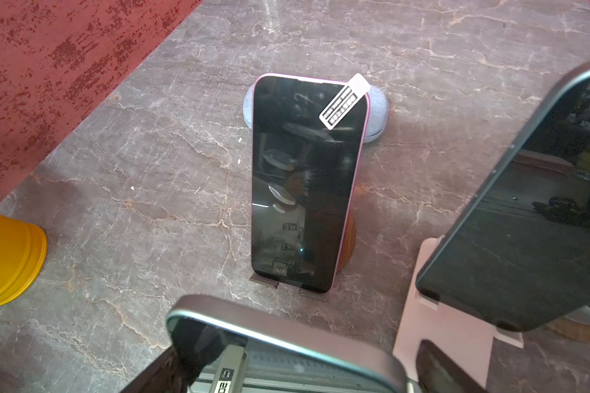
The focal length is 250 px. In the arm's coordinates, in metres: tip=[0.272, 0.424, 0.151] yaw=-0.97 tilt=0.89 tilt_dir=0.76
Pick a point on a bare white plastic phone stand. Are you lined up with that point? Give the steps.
Bare white plastic phone stand: at (460, 334)
Where the gripper would land, going straight down: (295, 357)
Error right in the image ~ 0.109 m
Error up in the image ~ 0.005 m
Image right, in the arm's axes = (cos(yaw), sin(yaw)) = (cos(-0.97), sin(-0.97)) = (0.565, -0.825)
Image up, in the arm's axes = (-sin(yaw), cos(yaw)) = (0.825, 0.565)
Move = error right * image right + error up * image up = 0.109 * (0.565, -0.825) + 0.005 * (0.825, 0.565) = (0.066, -0.087) m
New position = tip + move = (0.272, 0.424) + (0.066, -0.087) = (0.338, 0.337) m
Distance to move = sqrt(0.066**2 + (-0.087)**2) = 0.109 m
Lined up (within 0.02 m)? 0.109 >= 0.02, so no
